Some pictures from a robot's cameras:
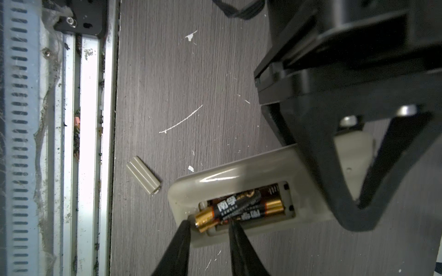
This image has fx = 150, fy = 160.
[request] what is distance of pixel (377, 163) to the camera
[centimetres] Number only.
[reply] 8.0
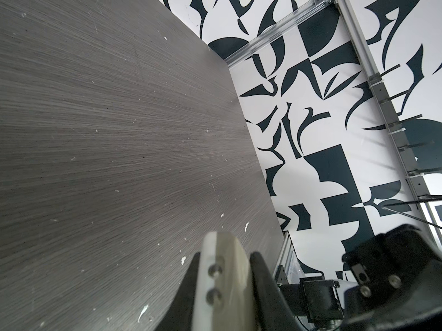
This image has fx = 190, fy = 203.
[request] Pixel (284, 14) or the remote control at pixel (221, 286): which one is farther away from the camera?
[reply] pixel (284, 14)
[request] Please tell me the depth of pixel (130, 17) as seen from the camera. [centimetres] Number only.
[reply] 32.6
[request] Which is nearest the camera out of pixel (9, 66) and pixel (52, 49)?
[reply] pixel (9, 66)
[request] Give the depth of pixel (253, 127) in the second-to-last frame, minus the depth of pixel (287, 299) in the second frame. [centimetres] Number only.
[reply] 19.6
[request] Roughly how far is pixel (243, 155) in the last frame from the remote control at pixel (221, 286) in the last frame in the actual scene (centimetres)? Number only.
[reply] 55.4
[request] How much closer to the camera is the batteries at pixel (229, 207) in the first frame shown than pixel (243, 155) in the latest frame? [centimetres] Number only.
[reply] 51.5
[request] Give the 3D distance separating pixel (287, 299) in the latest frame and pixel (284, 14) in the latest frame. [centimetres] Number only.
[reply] 85.4
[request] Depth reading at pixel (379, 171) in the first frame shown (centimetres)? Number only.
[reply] 7.8
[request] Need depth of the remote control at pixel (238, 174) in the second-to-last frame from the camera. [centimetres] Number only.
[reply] 9.3
